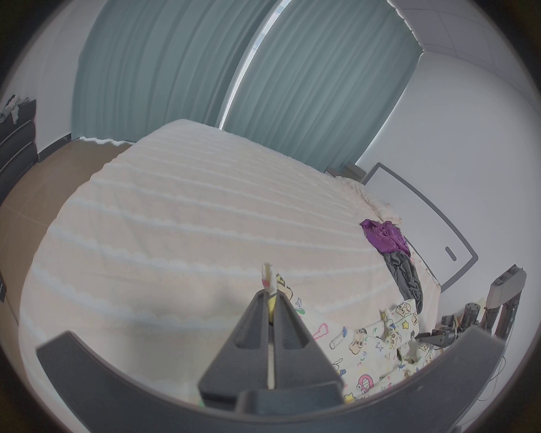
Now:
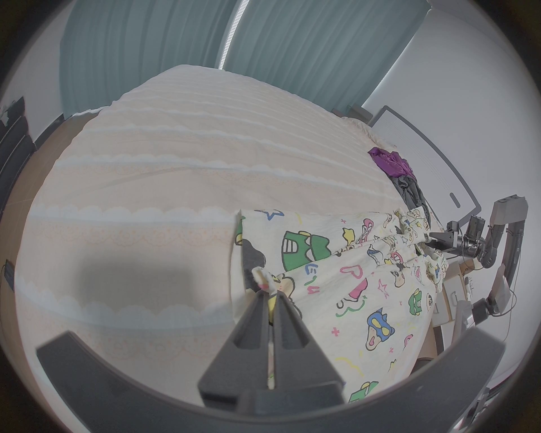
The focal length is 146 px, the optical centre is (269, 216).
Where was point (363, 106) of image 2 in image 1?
[356, 163]
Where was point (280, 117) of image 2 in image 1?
[263, 209]
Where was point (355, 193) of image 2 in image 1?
[331, 317]
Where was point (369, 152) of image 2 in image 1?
[361, 224]
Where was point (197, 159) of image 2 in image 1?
[150, 316]
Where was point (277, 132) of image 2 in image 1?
[251, 244]
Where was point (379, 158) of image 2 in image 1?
[370, 232]
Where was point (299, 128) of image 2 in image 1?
[283, 223]
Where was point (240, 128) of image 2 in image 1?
[206, 250]
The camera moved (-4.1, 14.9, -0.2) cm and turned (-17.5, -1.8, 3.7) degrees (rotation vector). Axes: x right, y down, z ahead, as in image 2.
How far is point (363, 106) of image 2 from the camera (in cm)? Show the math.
In image 1: (356, 163)
Lens distortion: too large to triangulate
Depth: about 143.6 cm
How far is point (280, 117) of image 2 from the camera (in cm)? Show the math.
In image 1: (263, 209)
Lens distortion: too large to triangulate
Depth: about 36.5 cm
